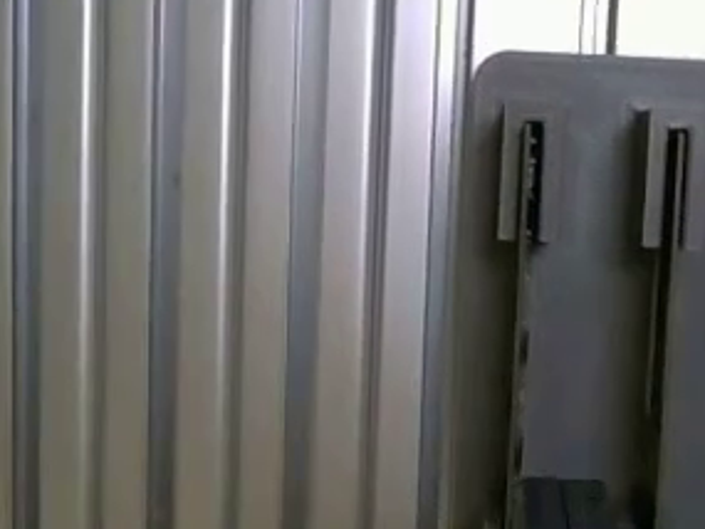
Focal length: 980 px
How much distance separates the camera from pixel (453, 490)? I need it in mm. 279
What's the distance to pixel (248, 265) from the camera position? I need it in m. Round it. 0.29
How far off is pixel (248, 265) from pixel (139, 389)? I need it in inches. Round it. 2
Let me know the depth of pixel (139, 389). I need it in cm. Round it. 29
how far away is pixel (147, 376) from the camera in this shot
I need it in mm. 293
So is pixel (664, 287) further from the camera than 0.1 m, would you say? Yep.
